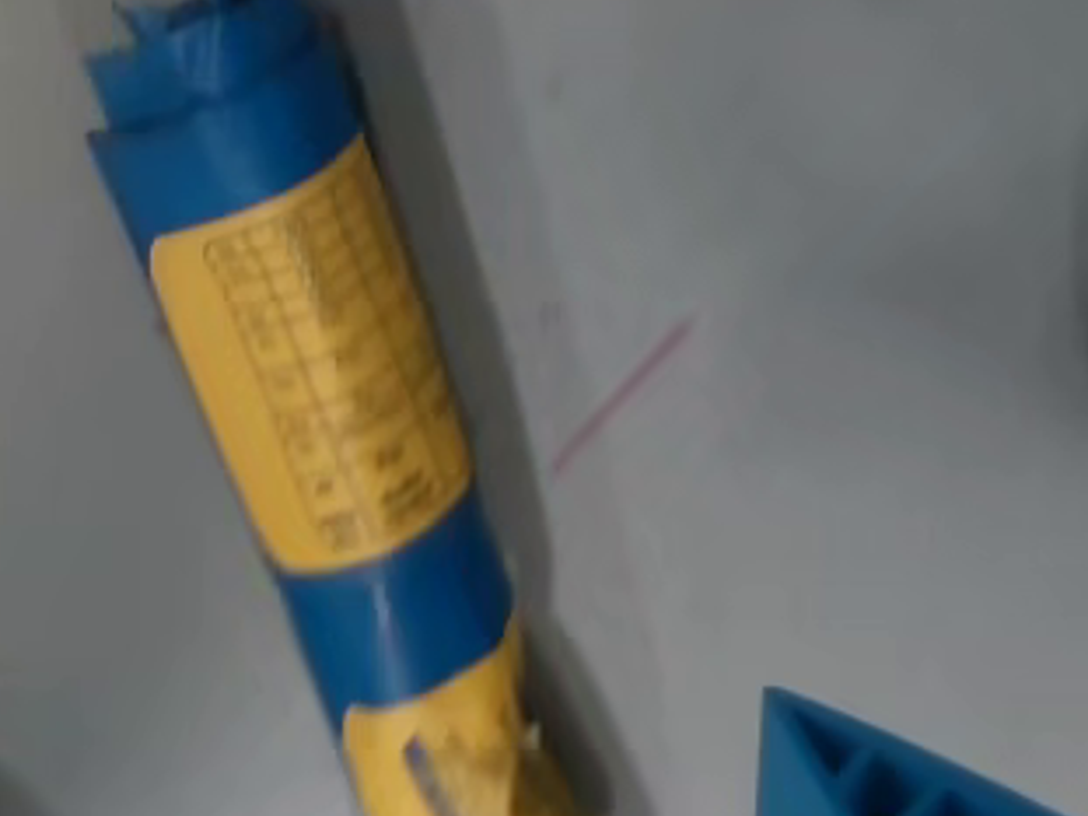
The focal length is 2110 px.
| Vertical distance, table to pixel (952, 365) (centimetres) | 0.0 |
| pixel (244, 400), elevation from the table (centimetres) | 2.7 |
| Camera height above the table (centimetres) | 30.1 |
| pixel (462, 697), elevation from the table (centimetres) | 3.1 |
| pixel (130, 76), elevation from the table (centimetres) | 2.3 |
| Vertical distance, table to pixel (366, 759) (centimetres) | 2.8 |
